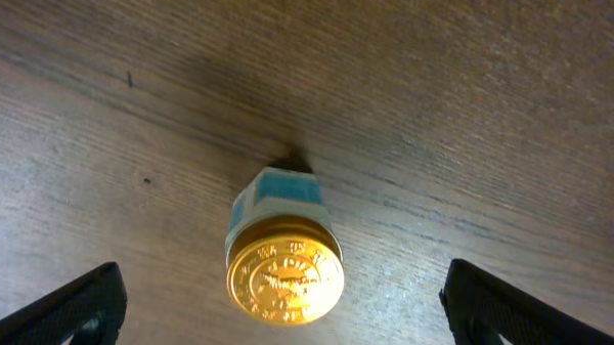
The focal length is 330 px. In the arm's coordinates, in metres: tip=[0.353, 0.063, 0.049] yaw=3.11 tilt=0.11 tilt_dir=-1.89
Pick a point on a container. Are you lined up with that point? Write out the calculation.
Container: pixel (282, 248)
Going straight down, the gripper lands at: (283, 263)
Error right in the picture: about 0.000 m
Error up in the picture: about 0.005 m
Picture right, in the arm's axes = (cos(yaw), sin(yaw)) = (cos(3.11), sin(3.11)) = (-1.000, 0.032)
Picture up, in the arm's axes = (-sin(yaw), cos(yaw)) = (-0.032, -1.000)
Move = error right * picture right + error up * picture up = 0.000 * (-1.000, 0.032) + 0.005 * (-0.032, -1.000) = (0.000, -0.005) m
New position = tip + move = (0.353, 0.063) + (0.000, -0.005) = (0.353, 0.058) m
Distance to move = sqrt(0.000^2 + (-0.005)^2) = 0.005 m
Lined up (within 0.02 m)? 0.005 < 0.02, so yes
